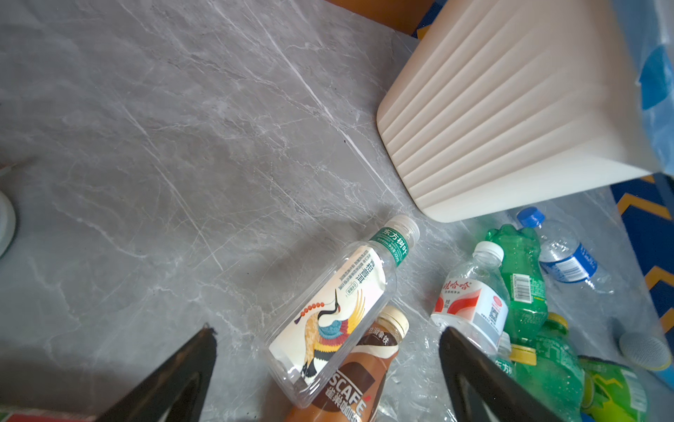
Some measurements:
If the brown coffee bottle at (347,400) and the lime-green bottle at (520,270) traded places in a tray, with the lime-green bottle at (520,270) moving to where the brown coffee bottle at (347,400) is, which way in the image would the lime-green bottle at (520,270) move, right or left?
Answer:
left
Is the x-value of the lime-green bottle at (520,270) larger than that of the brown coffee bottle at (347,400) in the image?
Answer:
yes
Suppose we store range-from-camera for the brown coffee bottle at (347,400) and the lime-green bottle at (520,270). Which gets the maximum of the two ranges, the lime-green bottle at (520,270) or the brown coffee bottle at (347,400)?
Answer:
the lime-green bottle
